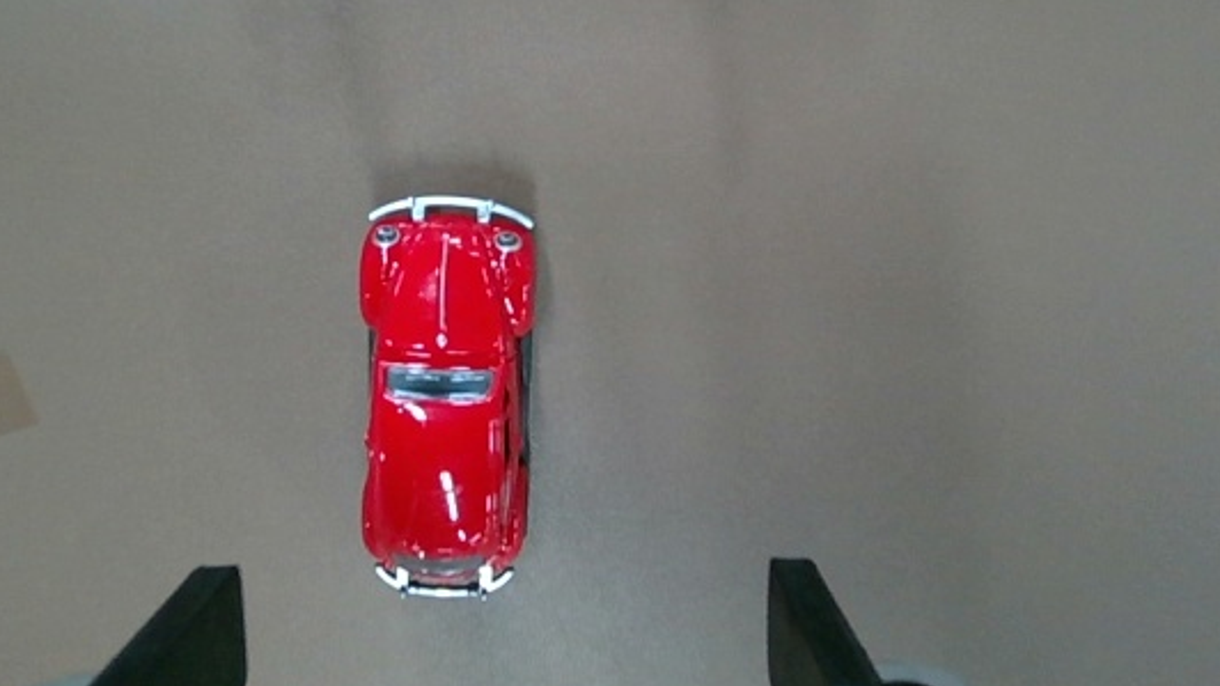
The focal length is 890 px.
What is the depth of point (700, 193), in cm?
24.4
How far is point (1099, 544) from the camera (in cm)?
27.2
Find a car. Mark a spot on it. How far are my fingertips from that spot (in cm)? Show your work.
Where the fingertips would meet: at (510, 580), depth ≈ 16.4 cm
Car: at (450, 269), depth ≈ 21.9 cm
Ahead = object depth - fingertip depth = 21.9 - 16.4 = 5.5 cm
Right of the fingertips ≈ -1.8 cm
Down from the fingertips ≈ -5.6 cm
Distance = sqrt(ahead^2 + right^2 + down^2) = sqrt(5.5^2 + (-1.8)^2 + (-5.6)^2) = 8.1 cm
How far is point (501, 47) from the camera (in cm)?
23.3
